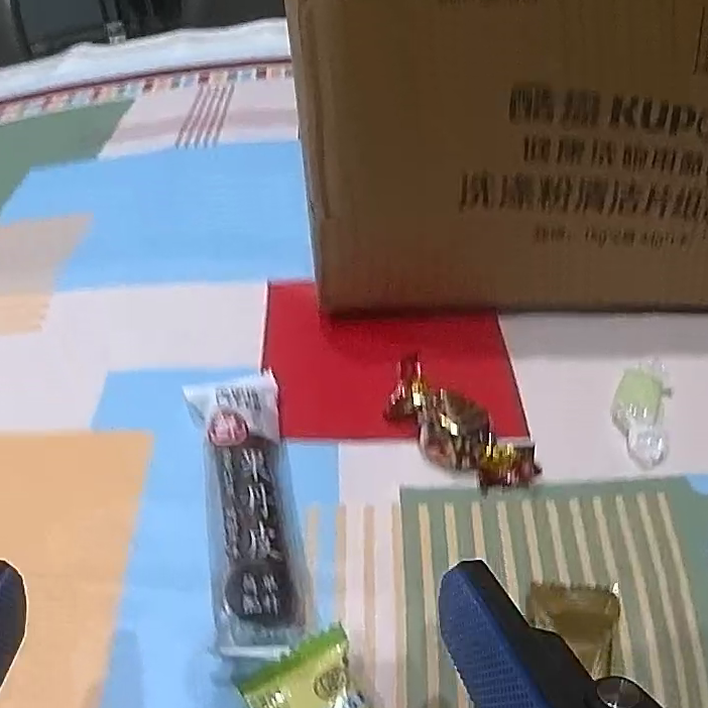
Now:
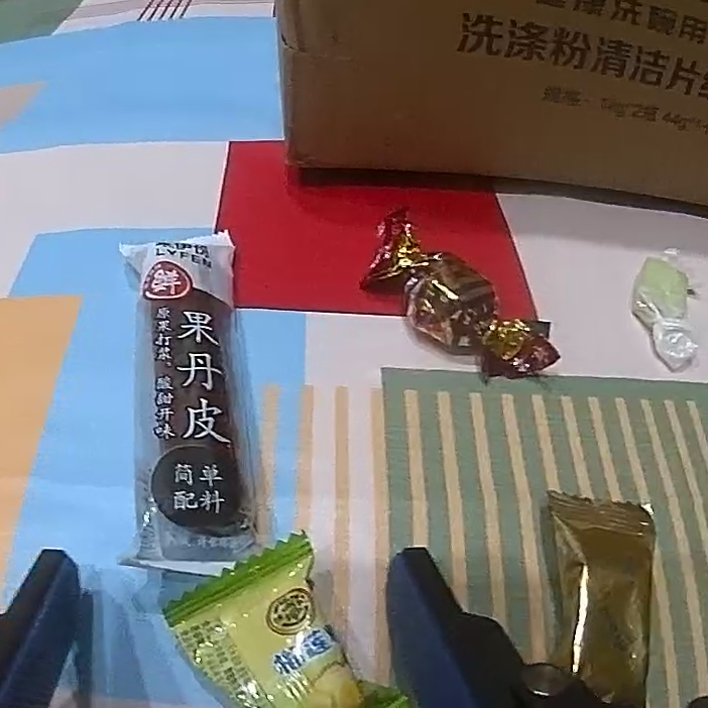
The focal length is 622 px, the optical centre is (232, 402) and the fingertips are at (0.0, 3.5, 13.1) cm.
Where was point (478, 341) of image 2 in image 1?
[477, 463]
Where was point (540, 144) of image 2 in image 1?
[532, 275]
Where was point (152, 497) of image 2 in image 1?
[226, 602]
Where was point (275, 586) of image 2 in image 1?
[319, 664]
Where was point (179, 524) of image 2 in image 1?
[246, 621]
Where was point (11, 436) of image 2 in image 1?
[103, 549]
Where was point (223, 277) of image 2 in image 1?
[271, 417]
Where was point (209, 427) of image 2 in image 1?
[266, 546]
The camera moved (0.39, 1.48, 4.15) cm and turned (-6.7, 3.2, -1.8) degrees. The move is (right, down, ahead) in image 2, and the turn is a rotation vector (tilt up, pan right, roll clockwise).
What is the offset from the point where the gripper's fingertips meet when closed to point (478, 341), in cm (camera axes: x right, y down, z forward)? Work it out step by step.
Match in image 1: (477, 463)
Lens distortion: too large to triangulate
Depth by eye ≈ 14.8 cm
Right of the camera ≈ 6.2 cm
Down from the camera ≈ -1.5 cm
Offset = (right, down, depth) − fingertips = (6.2, -1.5, 14.8) − (0.0, 3.5, 13.1) = (6.2, -5.0, 1.7) cm
If I closed now, would that point be between the fingertips? no
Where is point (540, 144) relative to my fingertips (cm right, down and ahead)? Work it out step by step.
Match in image 1: (532, 275)
Lens distortion: too large to triangulate
Depth by eye ≈ 17.6 cm
Right of the camera ≈ 10.3 cm
Down from the camera ≈ -8.6 cm
Offset = (right, down, depth) − fingertips = (10.3, -8.6, 17.6) − (0.0, 3.5, 13.1) = (10.3, -12.1, 4.5) cm
If I closed now, would that point be between the fingertips? no
